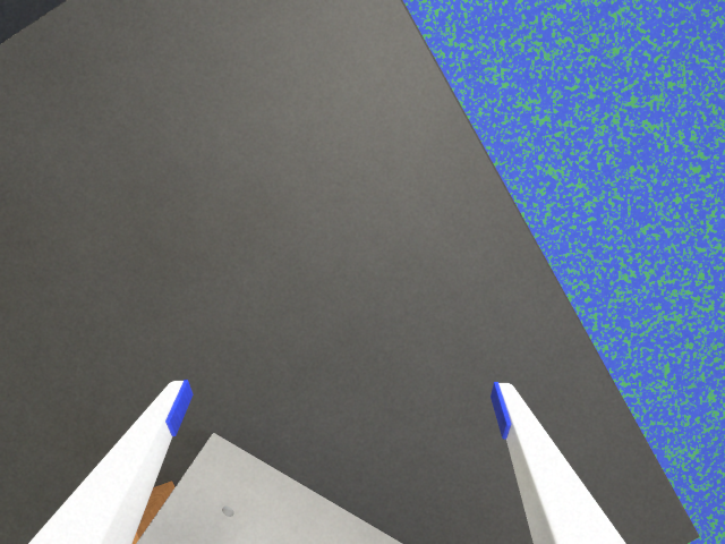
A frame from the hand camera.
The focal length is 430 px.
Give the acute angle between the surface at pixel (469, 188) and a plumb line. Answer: 90 deg
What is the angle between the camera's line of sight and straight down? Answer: 6 deg
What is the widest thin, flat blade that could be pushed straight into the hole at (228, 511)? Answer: 0.3 inches
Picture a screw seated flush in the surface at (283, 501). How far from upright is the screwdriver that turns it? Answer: 90 deg
